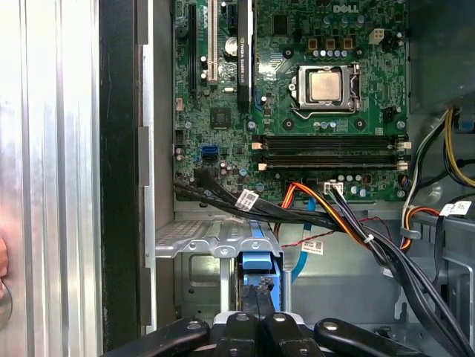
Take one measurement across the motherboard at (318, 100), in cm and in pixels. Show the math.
Real size ≈ 24.2 cm
Edge pixels: (176, 100), (406, 100)
Size in the image = 406 − 176 = 230 px
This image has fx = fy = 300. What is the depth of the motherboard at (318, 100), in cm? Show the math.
Depth = focal length × real size ÷ size in the image = 300 × 24.2 ÷ 230 = 31.6 cm
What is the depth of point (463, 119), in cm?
31.6
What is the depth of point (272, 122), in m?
0.308
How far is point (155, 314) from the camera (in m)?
0.162
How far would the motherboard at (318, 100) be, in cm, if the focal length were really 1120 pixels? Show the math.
Depth = focal length × real size ÷ size in the image = 1120 × 24.2 ÷ 230 = 117.8 cm
